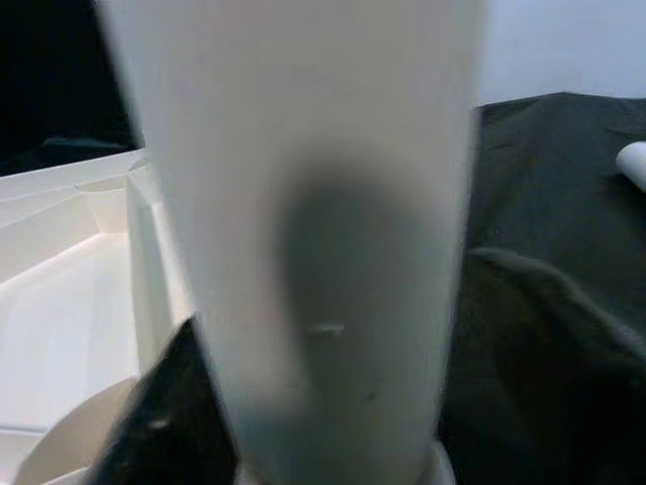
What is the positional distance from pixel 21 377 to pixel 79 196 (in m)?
0.152

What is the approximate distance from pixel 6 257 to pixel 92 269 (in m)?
0.055

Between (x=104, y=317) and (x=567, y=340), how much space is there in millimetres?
241

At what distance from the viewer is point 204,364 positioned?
0.062 m

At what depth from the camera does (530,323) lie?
2.80 inches

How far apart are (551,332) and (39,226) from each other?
33.3 centimetres

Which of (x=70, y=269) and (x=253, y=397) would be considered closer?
(x=253, y=397)

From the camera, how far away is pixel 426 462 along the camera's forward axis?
72 mm

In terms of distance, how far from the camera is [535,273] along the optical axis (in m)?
0.073

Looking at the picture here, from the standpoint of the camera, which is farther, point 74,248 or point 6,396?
point 74,248

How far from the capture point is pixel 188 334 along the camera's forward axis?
6.6 centimetres

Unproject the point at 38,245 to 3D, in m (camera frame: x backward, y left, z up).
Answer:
(-0.287, 0.201, -0.005)

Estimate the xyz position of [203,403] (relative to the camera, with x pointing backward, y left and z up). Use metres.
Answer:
(-0.062, 0.018, -0.025)

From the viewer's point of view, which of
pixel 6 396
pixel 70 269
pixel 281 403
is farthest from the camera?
pixel 70 269

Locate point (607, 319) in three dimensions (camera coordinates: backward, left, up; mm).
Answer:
(-67, -46, -13)

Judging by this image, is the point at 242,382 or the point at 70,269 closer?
the point at 242,382

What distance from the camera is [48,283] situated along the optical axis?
0.266m

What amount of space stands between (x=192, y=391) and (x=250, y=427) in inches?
0.41

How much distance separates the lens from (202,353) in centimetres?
6.2

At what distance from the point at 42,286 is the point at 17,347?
5.4 cm

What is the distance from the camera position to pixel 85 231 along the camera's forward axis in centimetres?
30.7

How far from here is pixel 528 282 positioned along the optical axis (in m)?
0.070

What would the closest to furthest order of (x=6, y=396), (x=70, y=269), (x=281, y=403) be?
(x=281, y=403) → (x=6, y=396) → (x=70, y=269)
